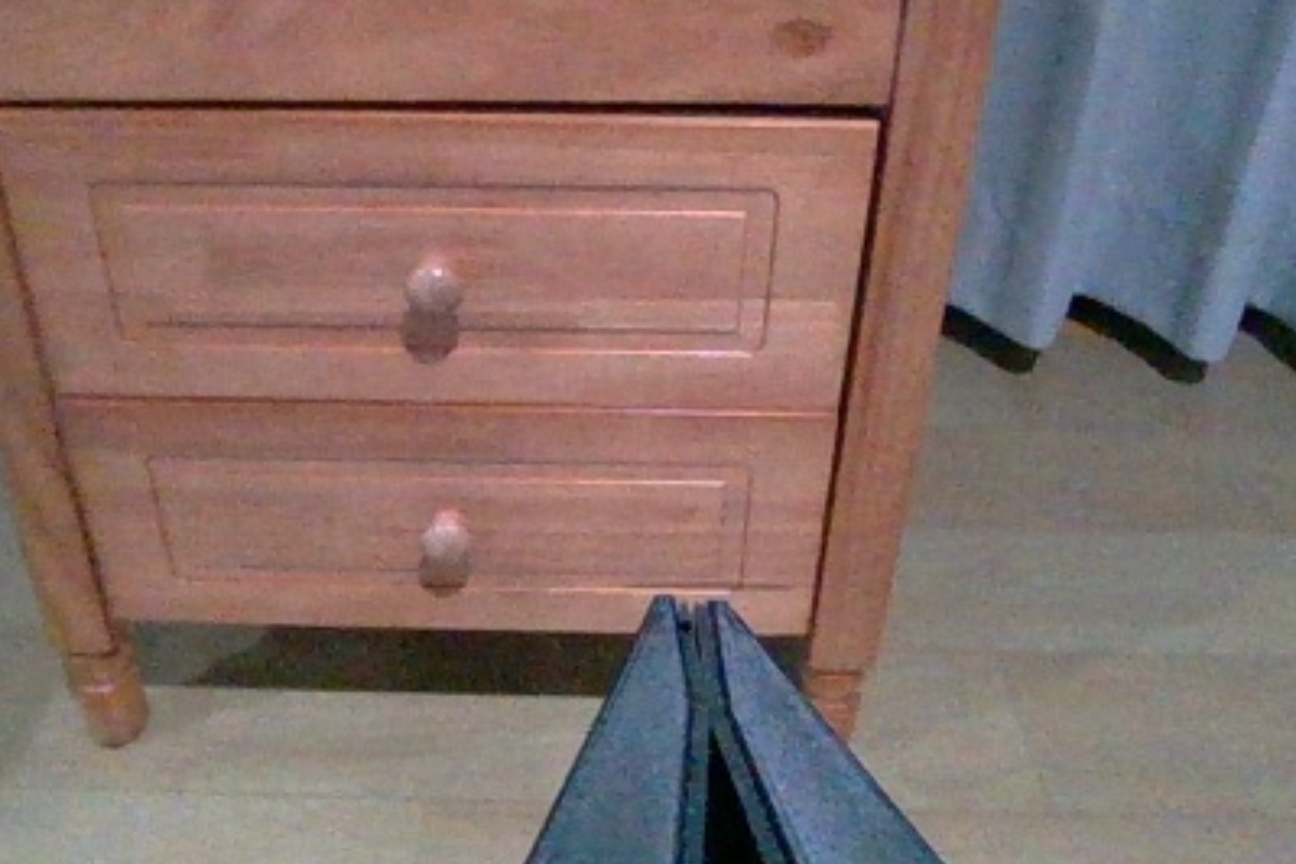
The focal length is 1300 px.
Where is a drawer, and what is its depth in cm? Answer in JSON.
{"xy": [209, 251], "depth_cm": 58.4}
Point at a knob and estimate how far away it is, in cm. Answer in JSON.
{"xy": [449, 544], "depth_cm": 66.7}
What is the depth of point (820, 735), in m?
0.08
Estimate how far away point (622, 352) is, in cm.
60.4
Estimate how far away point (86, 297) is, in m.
0.60
